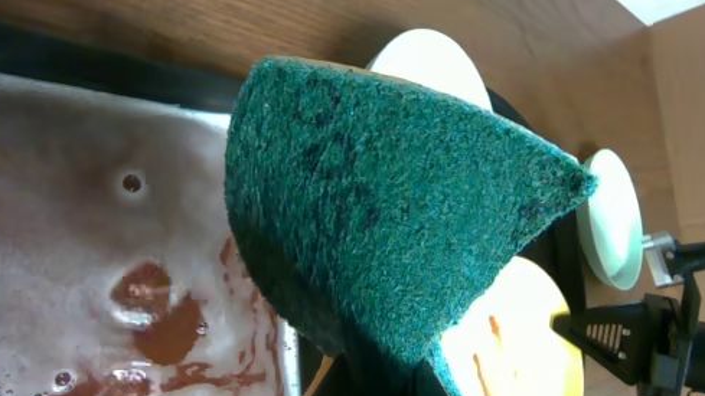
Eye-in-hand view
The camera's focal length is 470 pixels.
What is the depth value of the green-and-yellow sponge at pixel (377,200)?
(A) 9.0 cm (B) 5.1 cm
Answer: A
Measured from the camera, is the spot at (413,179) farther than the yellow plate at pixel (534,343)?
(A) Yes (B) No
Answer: B
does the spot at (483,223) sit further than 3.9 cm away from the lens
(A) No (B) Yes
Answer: B
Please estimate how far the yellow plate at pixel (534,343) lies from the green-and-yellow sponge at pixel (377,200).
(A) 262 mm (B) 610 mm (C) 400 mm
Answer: C
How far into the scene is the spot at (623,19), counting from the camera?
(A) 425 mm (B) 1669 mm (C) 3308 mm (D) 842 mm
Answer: D
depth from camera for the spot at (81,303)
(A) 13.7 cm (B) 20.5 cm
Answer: B
